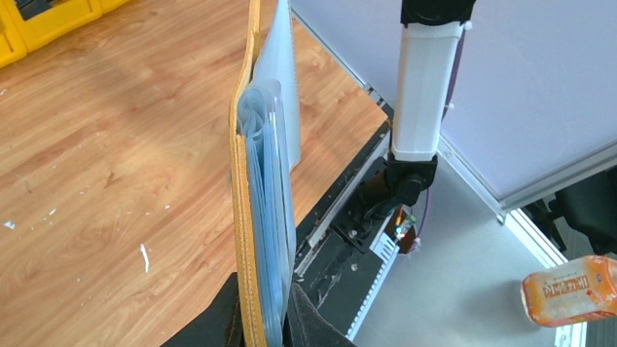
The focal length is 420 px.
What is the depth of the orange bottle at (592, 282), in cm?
70.2
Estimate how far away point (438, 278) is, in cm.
70.5
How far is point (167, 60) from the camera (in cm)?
59.5
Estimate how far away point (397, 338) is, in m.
0.609
